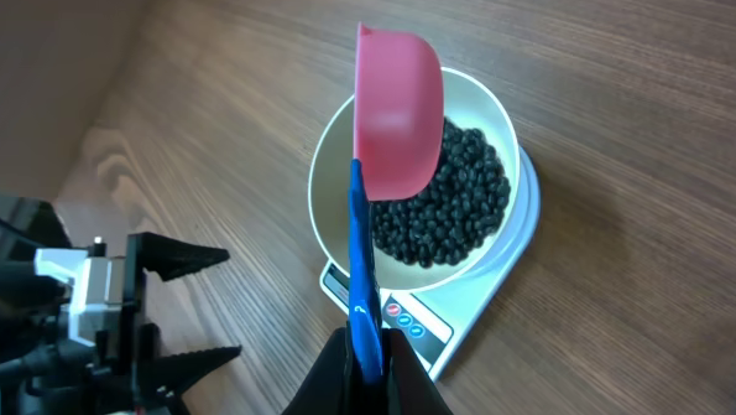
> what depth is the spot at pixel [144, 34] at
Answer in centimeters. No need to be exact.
~76 centimeters
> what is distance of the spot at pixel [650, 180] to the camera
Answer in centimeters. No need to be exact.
~29 centimeters
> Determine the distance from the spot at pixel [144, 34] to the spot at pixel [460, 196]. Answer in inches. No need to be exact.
~30 inches
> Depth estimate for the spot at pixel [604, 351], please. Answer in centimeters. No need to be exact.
~29 centimeters
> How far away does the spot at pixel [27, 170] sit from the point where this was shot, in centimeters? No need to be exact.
~79 centimeters
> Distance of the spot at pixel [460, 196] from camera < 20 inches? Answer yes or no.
Yes
